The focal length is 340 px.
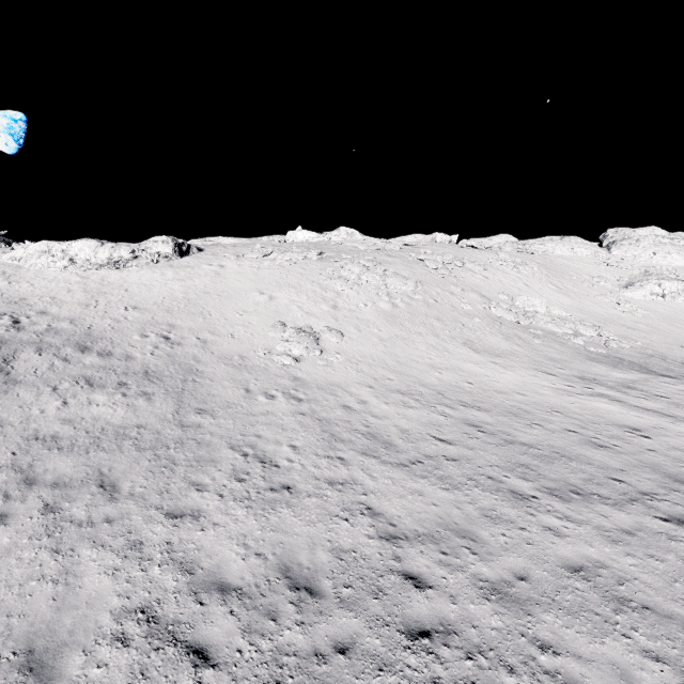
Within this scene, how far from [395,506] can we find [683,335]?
37123 mm

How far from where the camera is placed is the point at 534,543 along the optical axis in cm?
824

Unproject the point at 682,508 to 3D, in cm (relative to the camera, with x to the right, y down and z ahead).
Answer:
(973, 475, 977)

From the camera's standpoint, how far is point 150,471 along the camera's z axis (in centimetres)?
952

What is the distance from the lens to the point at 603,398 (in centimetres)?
1702

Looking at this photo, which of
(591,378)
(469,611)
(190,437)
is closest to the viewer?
(469,611)

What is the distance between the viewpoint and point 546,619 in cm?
648

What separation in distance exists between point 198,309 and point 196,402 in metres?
10.8

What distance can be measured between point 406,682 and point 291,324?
18034 mm

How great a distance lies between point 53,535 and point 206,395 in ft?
22.5

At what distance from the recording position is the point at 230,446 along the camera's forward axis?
1103cm

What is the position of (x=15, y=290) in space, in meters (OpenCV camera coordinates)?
(-21.84, -3.47, 22.88)

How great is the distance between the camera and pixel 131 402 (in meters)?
12.8

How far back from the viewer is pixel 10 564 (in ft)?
21.8

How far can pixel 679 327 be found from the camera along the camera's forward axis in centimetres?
3256

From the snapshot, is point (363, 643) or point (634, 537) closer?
point (363, 643)

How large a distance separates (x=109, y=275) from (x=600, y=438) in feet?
111

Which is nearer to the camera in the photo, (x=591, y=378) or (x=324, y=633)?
(x=324, y=633)

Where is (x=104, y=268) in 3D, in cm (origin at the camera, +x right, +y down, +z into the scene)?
(-2010, -619, 2891)

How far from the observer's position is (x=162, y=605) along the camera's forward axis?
20.4ft

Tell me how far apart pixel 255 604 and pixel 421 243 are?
42572 mm

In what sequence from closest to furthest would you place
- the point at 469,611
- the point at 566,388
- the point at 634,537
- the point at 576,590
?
1. the point at 469,611
2. the point at 576,590
3. the point at 634,537
4. the point at 566,388

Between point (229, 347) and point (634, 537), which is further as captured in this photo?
point (229, 347)
